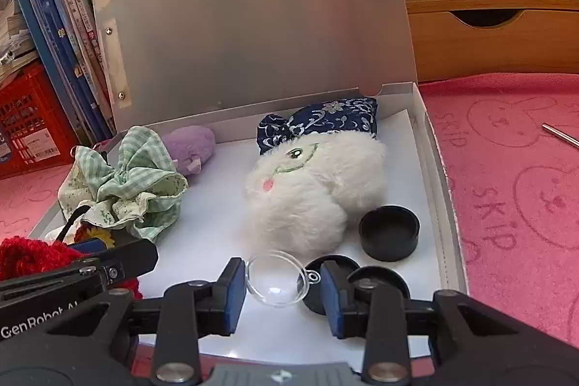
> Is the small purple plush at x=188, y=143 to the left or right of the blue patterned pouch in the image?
left
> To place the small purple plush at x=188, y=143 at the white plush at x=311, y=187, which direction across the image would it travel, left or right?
right
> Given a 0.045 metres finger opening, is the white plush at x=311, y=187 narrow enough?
No
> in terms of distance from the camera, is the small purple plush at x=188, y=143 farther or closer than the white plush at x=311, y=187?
farther
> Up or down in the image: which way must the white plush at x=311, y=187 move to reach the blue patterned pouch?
up
